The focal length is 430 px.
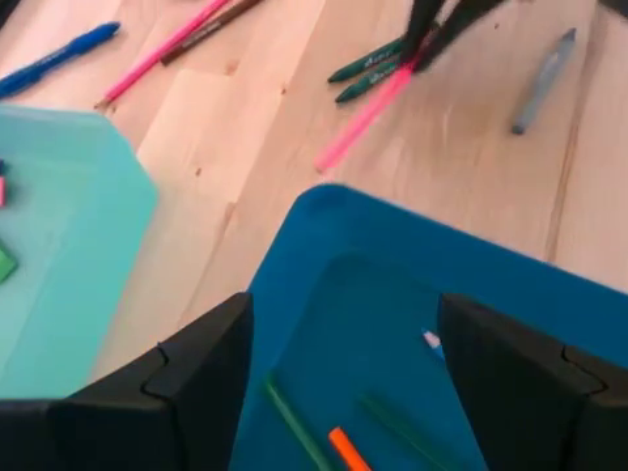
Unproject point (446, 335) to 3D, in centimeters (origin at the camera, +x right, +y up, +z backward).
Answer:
(3.2, -2.4, -10.1)

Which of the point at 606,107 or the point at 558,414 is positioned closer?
the point at 558,414

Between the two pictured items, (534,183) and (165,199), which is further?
(165,199)

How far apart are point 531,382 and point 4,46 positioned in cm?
48.8

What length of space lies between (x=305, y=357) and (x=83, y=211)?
0.478 feet

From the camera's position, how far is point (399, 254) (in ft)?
0.798

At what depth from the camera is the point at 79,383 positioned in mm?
250

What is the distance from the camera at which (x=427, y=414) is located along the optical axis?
21.8 cm

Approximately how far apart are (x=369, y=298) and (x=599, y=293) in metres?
0.112

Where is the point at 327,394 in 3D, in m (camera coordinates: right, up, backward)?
(0.007, -0.087, -0.230)

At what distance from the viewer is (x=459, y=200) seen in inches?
10.07

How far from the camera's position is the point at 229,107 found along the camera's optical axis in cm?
31.1

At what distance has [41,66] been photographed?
1.162 feet

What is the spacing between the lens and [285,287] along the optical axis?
0.248 m

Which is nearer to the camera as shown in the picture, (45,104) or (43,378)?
(43,378)

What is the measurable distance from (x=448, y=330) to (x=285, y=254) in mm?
158

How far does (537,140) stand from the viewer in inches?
10.24
